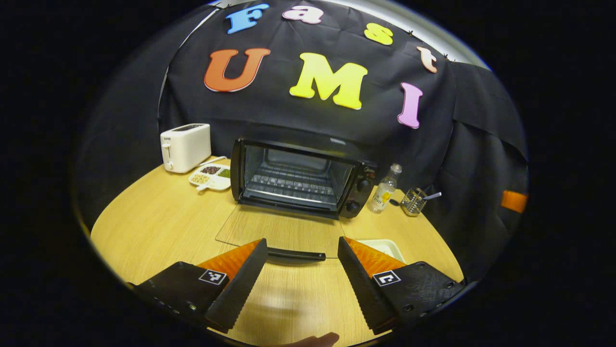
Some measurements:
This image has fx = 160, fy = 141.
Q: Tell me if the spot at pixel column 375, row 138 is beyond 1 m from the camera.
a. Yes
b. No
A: b
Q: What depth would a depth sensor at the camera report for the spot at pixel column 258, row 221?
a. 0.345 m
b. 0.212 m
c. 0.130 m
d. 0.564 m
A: a
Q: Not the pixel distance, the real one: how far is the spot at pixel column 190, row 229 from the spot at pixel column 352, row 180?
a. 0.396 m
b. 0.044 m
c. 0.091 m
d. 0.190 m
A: a
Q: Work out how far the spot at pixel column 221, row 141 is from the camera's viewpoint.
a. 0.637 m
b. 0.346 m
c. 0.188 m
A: a
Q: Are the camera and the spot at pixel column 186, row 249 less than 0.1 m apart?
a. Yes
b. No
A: b
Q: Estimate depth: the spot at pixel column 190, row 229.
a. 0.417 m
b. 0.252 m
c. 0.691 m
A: b
